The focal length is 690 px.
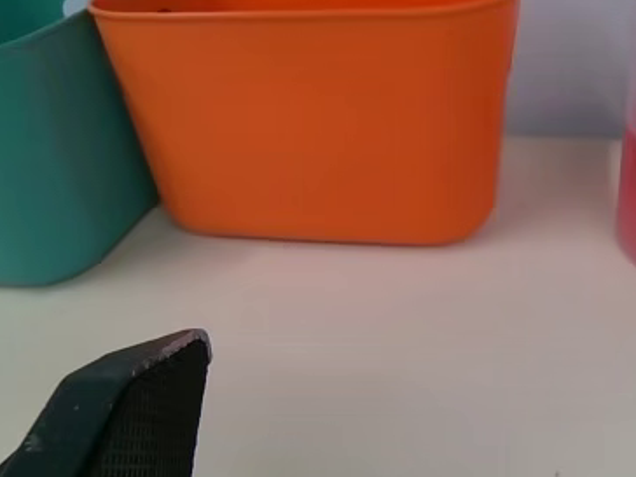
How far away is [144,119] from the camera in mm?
429

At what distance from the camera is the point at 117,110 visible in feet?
1.505

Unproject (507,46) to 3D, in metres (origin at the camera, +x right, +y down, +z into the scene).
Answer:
(0.107, -0.108, 0.385)

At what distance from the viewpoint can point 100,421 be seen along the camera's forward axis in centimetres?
6.8

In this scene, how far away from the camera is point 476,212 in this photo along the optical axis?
0.422 m

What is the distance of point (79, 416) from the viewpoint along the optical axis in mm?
69

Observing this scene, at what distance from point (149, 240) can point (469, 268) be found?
21.7 centimetres

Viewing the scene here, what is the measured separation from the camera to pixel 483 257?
1.334 feet

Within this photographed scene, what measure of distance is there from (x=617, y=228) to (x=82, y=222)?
0.325 m

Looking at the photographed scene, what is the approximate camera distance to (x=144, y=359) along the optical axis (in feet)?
0.264

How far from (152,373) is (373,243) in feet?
1.169

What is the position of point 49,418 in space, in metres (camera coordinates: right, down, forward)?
(-0.027, 0.018, 0.069)

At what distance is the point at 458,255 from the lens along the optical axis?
41.1 cm

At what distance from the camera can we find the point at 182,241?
469mm

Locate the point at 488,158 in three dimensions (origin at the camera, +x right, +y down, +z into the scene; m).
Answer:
(0.103, -0.048, 0.410)

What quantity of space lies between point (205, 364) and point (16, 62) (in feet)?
1.104

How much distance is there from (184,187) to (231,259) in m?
0.054
